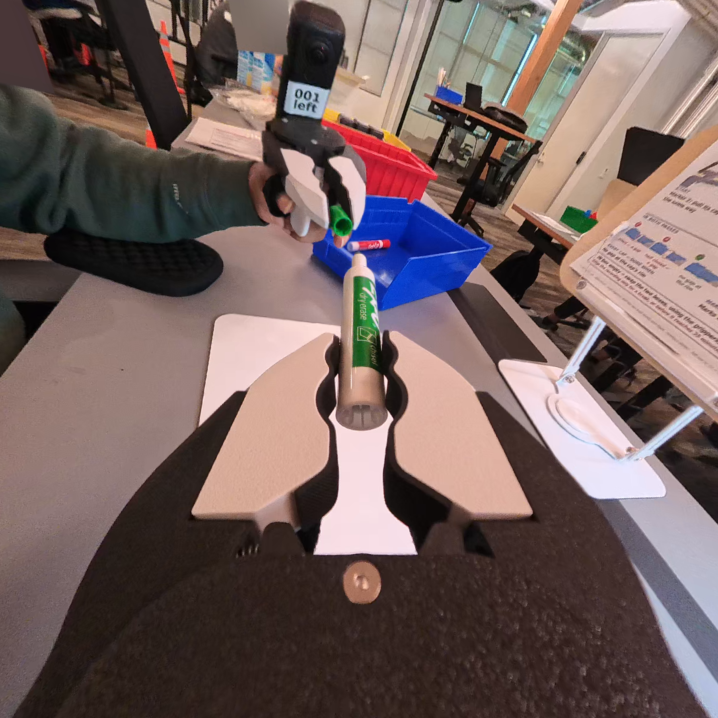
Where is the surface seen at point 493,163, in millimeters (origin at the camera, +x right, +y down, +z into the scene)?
(1368, -1985, 3228)

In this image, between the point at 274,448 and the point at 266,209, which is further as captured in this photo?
the point at 266,209

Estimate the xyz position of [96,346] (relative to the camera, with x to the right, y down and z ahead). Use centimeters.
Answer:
(-24.9, -1.2, 30.8)

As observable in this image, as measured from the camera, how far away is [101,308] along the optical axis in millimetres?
343

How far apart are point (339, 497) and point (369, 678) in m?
0.25

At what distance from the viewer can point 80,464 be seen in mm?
233

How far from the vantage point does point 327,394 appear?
105 millimetres

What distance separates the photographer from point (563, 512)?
63mm

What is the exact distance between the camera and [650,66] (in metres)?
3.65

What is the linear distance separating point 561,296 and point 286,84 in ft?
12.41

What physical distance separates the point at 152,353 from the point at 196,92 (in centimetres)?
347.4

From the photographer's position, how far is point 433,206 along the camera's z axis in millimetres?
1072

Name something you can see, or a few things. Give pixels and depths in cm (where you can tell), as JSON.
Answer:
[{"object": "uncapped green dry-erase marker", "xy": [361, 323], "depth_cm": 13.8}, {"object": "white stand", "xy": [579, 439], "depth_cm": 43.0}, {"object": "red bin", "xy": [381, 166], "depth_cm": 85.2}, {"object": "red marker", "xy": [368, 245]}]

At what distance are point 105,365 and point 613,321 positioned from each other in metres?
0.53

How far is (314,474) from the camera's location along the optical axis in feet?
0.23

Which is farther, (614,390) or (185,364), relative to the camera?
(614,390)

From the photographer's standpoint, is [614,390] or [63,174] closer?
[63,174]

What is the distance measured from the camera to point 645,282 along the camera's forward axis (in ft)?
1.19
